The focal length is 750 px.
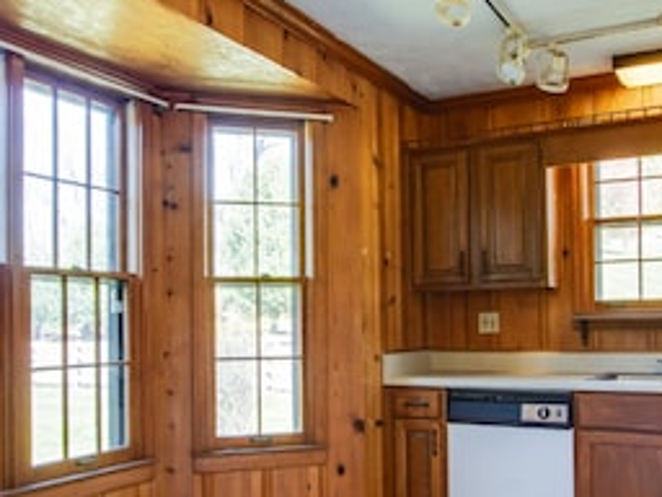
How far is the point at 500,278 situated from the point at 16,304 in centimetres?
250

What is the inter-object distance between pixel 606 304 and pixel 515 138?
3.41 ft

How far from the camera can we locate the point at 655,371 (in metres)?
3.91

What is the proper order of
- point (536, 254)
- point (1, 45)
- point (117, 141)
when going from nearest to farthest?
point (1, 45) → point (117, 141) → point (536, 254)

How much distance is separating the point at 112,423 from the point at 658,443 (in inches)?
97.0

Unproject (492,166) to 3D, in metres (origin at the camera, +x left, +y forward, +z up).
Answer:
(-0.91, 4.23, 0.44)

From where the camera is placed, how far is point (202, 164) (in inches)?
143

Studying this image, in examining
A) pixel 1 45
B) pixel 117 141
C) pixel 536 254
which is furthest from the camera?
pixel 536 254

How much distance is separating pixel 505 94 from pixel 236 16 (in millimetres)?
1942

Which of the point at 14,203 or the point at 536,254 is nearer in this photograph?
the point at 14,203

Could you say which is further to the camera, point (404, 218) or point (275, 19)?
point (404, 218)

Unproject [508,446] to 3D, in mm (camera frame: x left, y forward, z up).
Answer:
(-889, 3679, -997)

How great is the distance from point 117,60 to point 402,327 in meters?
2.10

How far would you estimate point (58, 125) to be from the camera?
3.13m

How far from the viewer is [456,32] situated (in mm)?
3551

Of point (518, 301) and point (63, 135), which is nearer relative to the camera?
point (63, 135)

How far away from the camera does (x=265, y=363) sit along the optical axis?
146 inches

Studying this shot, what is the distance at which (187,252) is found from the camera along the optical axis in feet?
11.7

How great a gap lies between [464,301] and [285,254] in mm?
1267

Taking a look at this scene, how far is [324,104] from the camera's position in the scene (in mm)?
3862

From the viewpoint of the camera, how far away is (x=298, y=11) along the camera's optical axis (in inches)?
131

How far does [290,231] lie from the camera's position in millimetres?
3822

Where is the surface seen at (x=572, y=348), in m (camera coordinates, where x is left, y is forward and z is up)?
(-1.36, 4.17, -0.57)
